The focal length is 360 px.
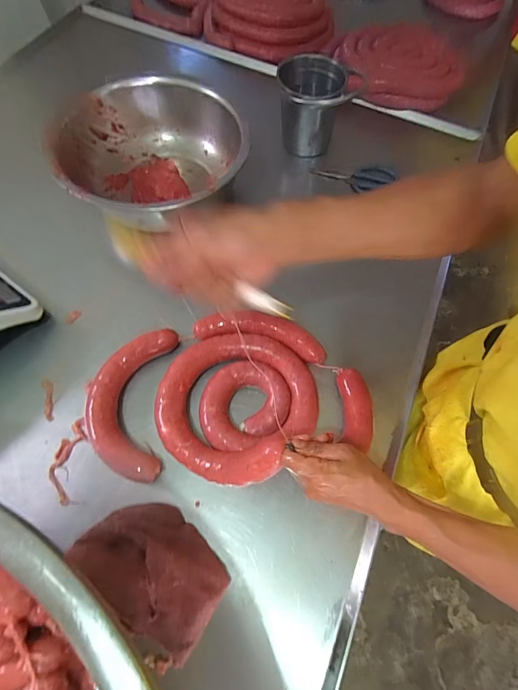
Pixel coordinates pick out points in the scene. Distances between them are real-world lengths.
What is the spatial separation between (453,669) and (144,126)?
5.588 feet

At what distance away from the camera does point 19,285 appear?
0.618 meters

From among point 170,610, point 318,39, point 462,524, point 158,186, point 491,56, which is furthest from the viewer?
point 491,56

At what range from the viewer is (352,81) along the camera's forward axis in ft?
2.360

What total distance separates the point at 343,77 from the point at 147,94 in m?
0.389

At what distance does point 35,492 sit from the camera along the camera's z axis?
1.665 ft

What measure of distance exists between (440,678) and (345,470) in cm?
121.2

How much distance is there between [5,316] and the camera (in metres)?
0.555

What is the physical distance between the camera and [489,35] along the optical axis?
1074 millimetres

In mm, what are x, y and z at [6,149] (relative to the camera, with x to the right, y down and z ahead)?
(-647, -505, 1005)

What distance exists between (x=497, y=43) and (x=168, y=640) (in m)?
1.695

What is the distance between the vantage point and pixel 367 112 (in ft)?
2.728

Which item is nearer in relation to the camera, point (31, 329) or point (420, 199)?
point (420, 199)

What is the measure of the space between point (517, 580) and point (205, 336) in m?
0.484

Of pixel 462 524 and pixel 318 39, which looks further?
pixel 318 39

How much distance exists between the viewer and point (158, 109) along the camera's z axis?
2.412 ft

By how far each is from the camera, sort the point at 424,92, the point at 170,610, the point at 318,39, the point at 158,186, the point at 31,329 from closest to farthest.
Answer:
the point at 170,610, the point at 31,329, the point at 158,186, the point at 424,92, the point at 318,39

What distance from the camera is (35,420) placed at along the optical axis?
0.553 m

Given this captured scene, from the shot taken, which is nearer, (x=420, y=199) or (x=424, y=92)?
(x=420, y=199)

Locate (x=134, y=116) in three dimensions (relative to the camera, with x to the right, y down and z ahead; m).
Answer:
(-0.237, -0.445, 0.732)

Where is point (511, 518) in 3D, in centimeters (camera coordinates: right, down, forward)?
(28.5, 19.6, 37.3)

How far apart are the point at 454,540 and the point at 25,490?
0.536 m

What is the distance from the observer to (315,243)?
35.6cm
